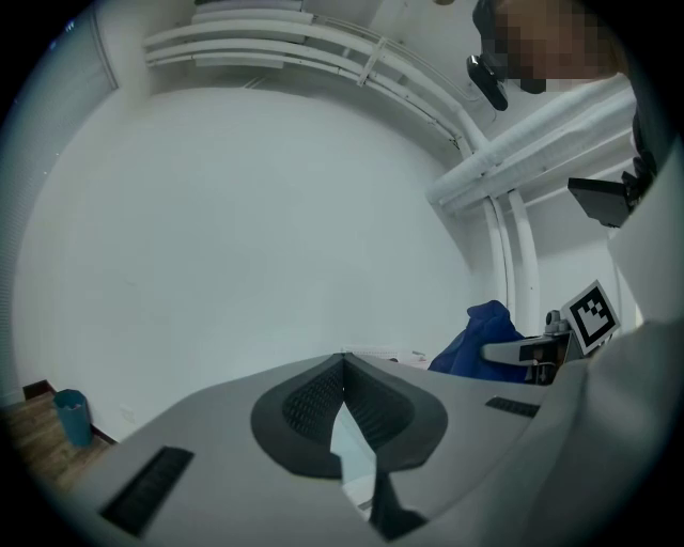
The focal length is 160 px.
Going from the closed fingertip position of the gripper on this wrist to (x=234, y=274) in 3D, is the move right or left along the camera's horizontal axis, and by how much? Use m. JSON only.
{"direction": "left", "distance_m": 0.427}

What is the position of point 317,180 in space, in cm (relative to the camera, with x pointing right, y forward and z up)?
(-12.3, 75.4, 48.3)

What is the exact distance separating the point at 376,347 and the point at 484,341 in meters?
0.610

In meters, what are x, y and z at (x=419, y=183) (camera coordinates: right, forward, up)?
(0.581, 1.050, 0.684)

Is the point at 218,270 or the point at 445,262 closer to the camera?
the point at 218,270

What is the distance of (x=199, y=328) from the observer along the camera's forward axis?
47.9 centimetres

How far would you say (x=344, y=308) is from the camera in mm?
698

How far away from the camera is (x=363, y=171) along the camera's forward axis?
0.870m

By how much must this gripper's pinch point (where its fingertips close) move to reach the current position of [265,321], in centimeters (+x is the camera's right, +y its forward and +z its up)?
(-30.4, 46.7, -12.9)

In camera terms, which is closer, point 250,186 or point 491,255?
point 250,186

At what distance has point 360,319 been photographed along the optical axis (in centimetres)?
71.6

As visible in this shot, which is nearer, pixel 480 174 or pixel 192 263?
pixel 192 263

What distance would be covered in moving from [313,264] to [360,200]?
0.445m

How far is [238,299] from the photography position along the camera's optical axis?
55.5 cm

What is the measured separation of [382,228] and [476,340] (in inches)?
29.47

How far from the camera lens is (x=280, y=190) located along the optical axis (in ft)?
2.225

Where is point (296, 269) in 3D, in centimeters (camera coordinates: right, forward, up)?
(-18.8, 65.2, 1.8)

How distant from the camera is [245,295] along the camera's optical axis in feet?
1.857

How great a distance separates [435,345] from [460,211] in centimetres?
112.2

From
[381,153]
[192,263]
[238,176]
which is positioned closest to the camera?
[192,263]

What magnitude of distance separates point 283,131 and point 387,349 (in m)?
1.337

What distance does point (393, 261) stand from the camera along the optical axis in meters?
0.836

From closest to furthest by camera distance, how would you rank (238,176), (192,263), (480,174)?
(192,263) → (238,176) → (480,174)

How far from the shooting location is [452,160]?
1338mm

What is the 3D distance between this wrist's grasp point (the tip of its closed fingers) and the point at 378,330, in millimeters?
689

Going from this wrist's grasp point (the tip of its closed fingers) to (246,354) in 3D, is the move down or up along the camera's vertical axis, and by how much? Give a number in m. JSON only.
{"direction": "down", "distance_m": 0.255}

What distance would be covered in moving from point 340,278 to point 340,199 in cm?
40.8
